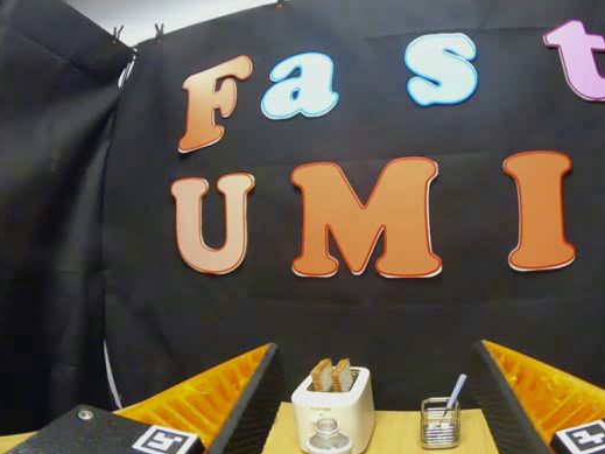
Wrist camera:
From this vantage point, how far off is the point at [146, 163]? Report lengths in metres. ~1.188 m
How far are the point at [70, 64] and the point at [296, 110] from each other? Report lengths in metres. ~0.974 m
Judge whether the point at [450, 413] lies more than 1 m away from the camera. nope
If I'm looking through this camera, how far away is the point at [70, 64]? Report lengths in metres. ~1.143 m
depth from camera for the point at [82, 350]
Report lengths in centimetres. ~105.3 cm
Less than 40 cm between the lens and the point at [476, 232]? nope
